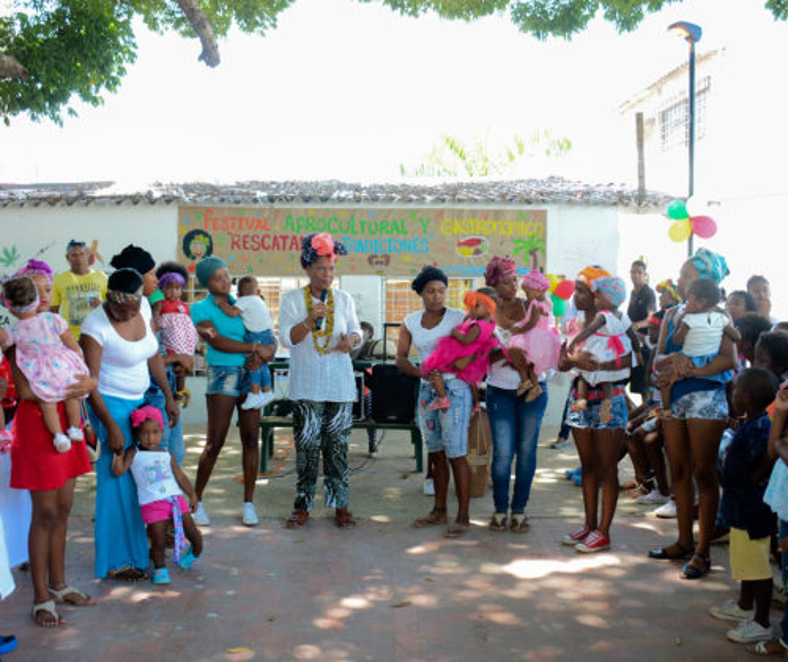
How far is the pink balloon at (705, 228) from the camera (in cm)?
805.5
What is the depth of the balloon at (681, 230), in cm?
816.4
